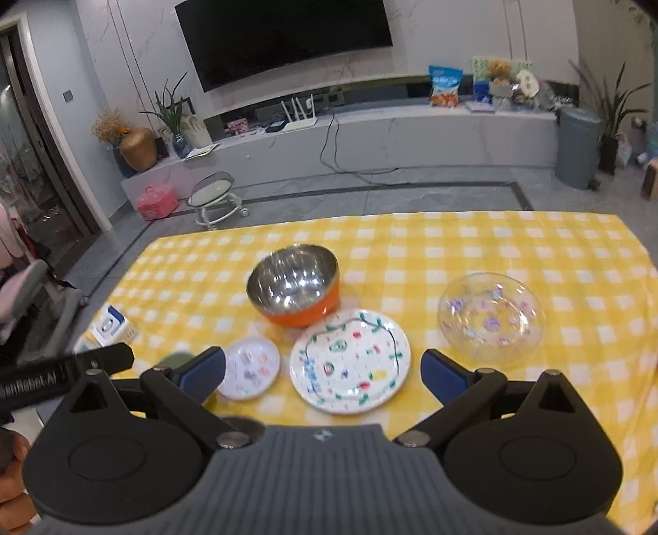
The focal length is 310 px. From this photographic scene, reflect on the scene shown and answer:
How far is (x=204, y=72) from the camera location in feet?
5.08

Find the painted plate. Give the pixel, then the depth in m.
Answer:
[350,362], 0.365 m

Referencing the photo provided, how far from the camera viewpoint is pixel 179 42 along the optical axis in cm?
144.9

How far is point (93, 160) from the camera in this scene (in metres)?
1.95

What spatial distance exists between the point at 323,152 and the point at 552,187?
50.77 inches

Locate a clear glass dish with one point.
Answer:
(490, 317)

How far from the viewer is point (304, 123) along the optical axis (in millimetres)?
1647

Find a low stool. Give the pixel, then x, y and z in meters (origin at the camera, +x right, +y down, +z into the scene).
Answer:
[216, 198], at (-0.556, -0.407, 1.487)

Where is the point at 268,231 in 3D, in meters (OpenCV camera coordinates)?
(-0.118, -0.098, 0.643)

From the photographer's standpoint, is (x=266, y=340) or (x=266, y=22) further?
(x=266, y=22)

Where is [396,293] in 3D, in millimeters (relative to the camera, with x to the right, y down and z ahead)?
(103, 23, 436)

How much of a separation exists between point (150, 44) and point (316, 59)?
4.141ft

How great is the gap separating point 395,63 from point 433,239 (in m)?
1.49

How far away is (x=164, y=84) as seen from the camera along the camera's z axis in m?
1.70

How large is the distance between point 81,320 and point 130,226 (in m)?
0.99

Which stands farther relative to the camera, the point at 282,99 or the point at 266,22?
the point at 282,99

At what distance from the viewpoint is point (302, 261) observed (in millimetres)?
443

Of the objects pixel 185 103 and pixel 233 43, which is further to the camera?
pixel 185 103

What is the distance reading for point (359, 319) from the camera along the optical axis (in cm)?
40.5

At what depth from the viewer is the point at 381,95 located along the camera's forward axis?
5.252 ft
